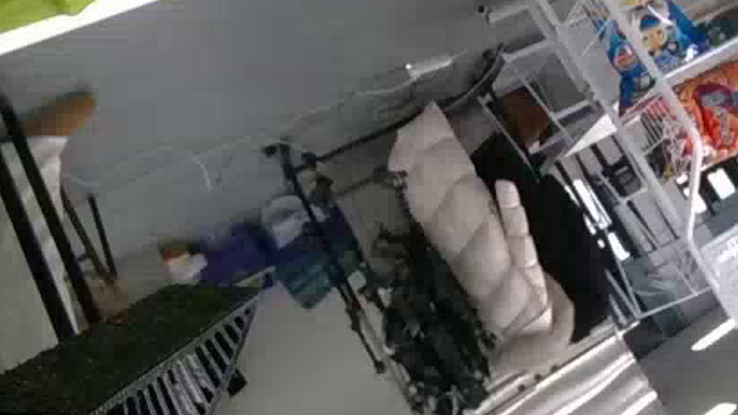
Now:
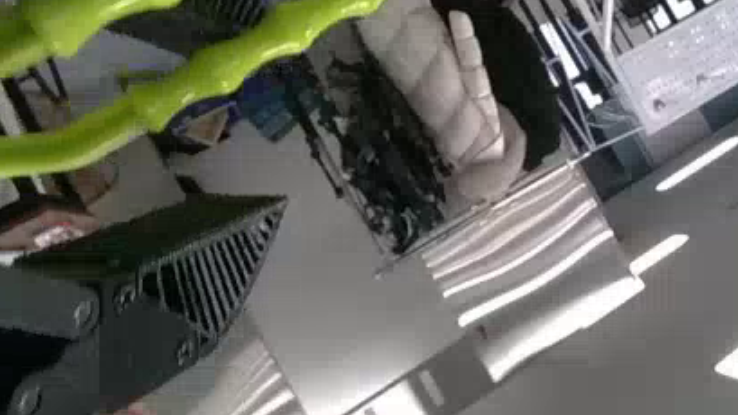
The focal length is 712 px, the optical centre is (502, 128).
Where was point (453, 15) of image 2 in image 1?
[500, 184]
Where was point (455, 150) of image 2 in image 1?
[500, 322]
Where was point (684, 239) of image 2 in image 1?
[733, 407]
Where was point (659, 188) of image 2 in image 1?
[695, 348]
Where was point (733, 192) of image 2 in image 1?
out of view
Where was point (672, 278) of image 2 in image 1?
out of view
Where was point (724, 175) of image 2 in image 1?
out of view
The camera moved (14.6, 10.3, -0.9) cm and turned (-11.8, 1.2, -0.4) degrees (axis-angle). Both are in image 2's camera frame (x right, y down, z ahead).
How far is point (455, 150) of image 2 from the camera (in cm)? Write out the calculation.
In image 1: (500, 322)
Lens distortion: small
Without the rotation = (500, 322) rotated by (11.8, -1.2, 0.4) degrees = (485, 171)
Parallax in x = 485 - 455 = 30 px
Pixels from centre = 485 - 502 = -17 px
Depth = (focal length * move right - pixels from centre * move ahead) / parallax = (712 * 14.6 - (-17) * (-0.9)) / 30 = (10395.2 - 15.3) / 30 = 10379.9 / 30 = 346.0 cm
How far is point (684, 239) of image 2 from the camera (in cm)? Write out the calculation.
In image 1: (733, 407)
Lens distortion: small
Without the rotation = (733, 407) rotated by (11.8, -1.2, 0.4) degrees = (703, 249)
Parallax in x = 703 - 684 = 19 px
Pixels from centre = 703 - 502 = 201 px
Depth = (focal length * move right - pixels from centre * move ahead) / parallax = (712 * 14.6 - 201 * (-0.9)) / 19 = (10395.2 - (-180.9)) / 19 = 10576.1 / 19 = 556.6 cm
